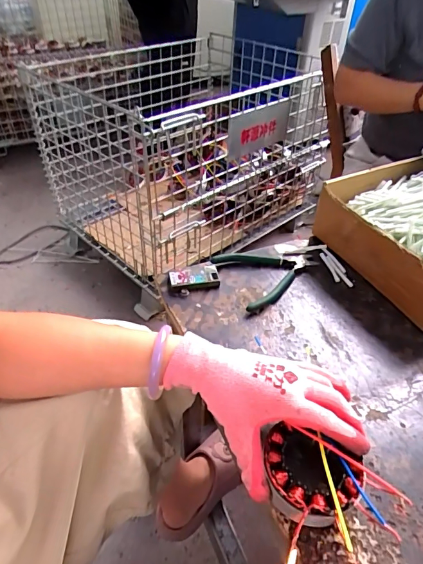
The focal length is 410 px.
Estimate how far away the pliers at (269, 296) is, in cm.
57.6
